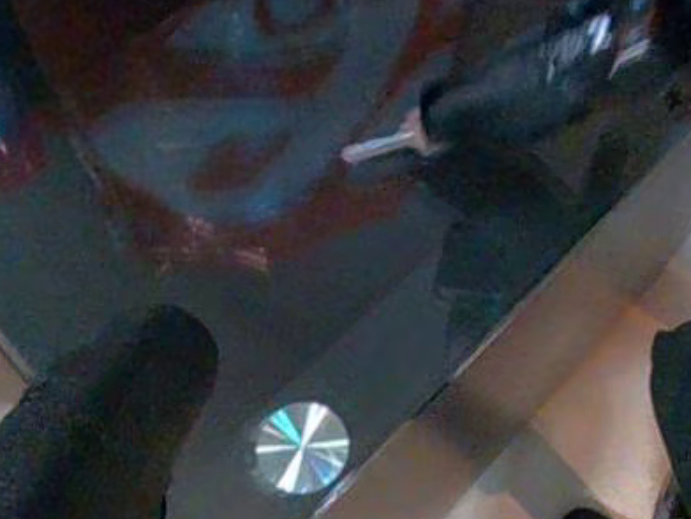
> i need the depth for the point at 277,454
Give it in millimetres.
205 millimeters.
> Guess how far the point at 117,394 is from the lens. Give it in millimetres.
75 millimeters.
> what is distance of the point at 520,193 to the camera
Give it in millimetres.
245 millimeters.
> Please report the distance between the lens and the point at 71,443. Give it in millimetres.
66 millimeters.
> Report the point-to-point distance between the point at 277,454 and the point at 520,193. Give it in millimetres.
118 millimeters.
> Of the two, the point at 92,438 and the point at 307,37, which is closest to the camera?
The point at 92,438.
